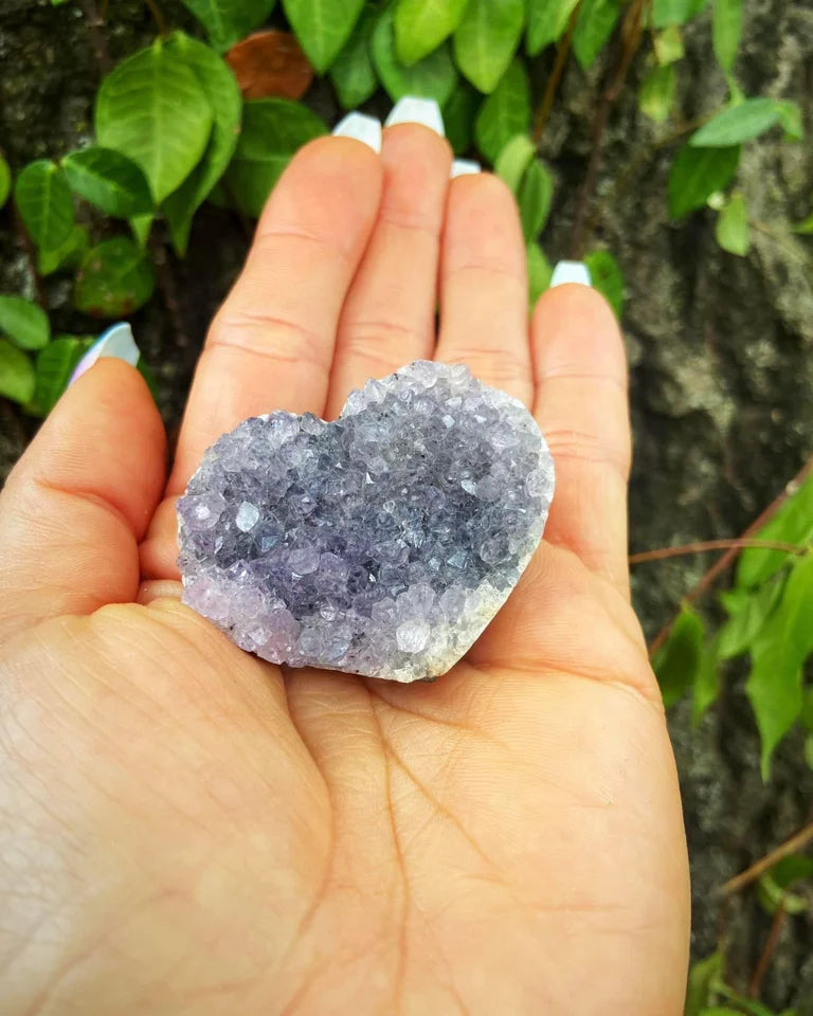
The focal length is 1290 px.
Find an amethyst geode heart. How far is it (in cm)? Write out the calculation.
Location: (368, 525)
Endpoints: (184, 592), (549, 458)
Apparent size = √((549 − 184)² + (592 − 458)²) = 389 px
True size ≈ 5.5 cm
Distance from the camera = focal length × true size / apparent size = 1290 × 5.5 / 389 = 18.2 cm
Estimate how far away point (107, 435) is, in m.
0.18
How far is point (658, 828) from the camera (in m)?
0.17
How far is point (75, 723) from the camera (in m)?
0.15
